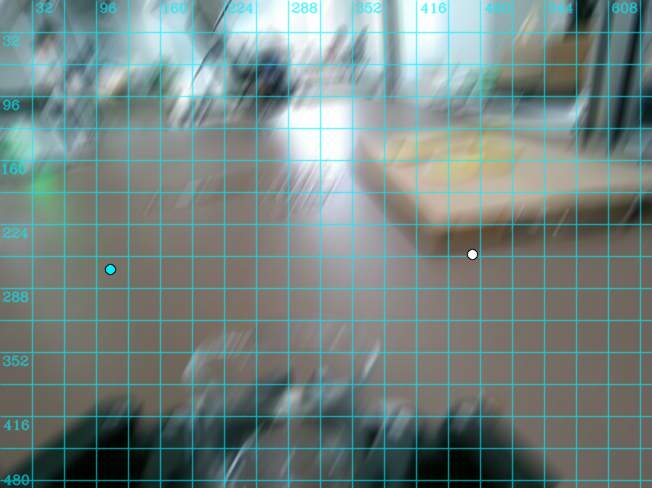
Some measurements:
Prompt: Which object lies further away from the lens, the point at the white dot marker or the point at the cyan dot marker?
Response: The point at the cyan dot marker

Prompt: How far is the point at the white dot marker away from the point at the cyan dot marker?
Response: ~30.1 cm

